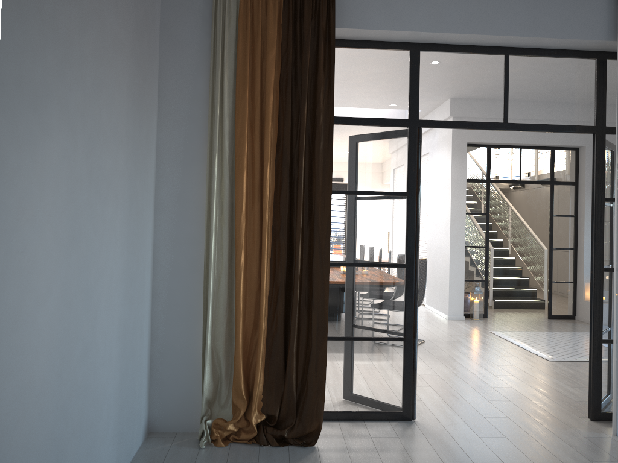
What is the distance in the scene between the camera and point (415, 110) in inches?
151

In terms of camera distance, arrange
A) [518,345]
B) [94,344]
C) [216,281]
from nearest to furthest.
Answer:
[94,344] < [216,281] < [518,345]

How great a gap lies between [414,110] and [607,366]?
7.68 feet

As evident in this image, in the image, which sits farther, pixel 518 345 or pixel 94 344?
pixel 518 345

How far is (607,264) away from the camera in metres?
3.91

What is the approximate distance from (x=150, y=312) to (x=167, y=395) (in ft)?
1.83

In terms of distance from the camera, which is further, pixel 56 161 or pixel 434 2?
pixel 434 2

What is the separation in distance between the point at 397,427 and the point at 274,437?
2.91ft

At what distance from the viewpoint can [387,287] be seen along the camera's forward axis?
12.5 feet

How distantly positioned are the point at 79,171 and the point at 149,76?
130 centimetres

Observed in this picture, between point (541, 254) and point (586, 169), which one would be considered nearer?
point (586, 169)

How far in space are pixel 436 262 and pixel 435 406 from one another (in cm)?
479

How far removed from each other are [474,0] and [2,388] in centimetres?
352

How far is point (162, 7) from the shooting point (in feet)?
11.5

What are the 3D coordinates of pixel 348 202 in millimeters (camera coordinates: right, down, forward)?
(281, -108, 3802)

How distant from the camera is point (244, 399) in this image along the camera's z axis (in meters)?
3.34

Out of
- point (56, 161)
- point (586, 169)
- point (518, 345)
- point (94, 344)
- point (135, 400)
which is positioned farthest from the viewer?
point (586, 169)

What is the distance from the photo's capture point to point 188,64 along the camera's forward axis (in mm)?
3527

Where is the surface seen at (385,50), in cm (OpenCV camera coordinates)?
(55, -120, 383)

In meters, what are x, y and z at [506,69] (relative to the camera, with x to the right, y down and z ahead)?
(1.43, -1.08, 3.88)

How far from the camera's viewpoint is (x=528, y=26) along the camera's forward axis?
367 centimetres

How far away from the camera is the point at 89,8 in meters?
2.22

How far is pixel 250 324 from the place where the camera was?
3.43 m
